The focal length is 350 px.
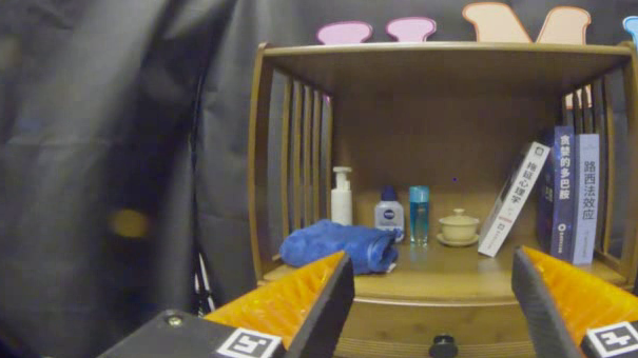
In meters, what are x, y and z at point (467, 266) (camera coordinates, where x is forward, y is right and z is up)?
(0.517, 0.230, -0.175)

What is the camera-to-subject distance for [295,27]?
881mm

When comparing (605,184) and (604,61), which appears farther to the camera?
(605,184)

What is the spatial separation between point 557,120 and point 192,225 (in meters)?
0.94

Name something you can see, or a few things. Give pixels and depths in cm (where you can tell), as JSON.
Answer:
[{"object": "rolled blue towel", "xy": [339, 246]}, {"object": "countertop", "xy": [438, 273], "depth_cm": 50.8}, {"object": "dark round knob", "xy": [443, 346], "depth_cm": 37.8}, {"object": "white pump bottle", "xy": [342, 197], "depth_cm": 71.1}]

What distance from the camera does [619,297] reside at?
0.08 meters

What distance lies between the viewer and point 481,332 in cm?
38.5

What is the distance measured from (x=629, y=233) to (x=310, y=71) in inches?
22.64

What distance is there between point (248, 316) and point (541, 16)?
955 millimetres

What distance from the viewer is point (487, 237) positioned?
548 mm

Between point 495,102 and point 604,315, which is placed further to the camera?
point 495,102

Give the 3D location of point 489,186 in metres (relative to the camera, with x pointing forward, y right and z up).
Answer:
(0.684, 0.364, -0.028)

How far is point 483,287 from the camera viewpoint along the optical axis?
424 mm

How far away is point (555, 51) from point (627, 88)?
132mm

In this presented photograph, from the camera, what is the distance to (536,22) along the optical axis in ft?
2.17

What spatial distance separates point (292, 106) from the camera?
61.5 centimetres

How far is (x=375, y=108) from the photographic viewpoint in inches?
30.09

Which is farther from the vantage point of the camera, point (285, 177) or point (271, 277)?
point (285, 177)
